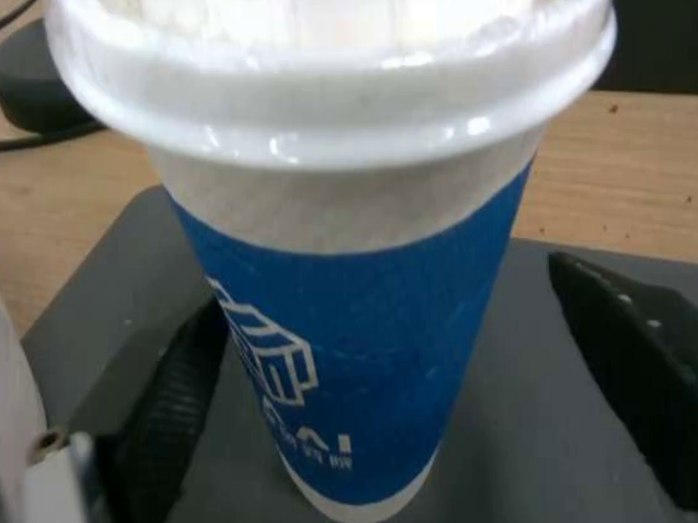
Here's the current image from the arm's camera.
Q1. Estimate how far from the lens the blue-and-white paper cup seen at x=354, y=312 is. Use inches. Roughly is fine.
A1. 3 inches

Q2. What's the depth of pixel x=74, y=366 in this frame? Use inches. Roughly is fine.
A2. 7 inches

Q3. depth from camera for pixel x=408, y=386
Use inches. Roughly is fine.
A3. 4 inches

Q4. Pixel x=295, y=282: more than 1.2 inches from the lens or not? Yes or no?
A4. yes

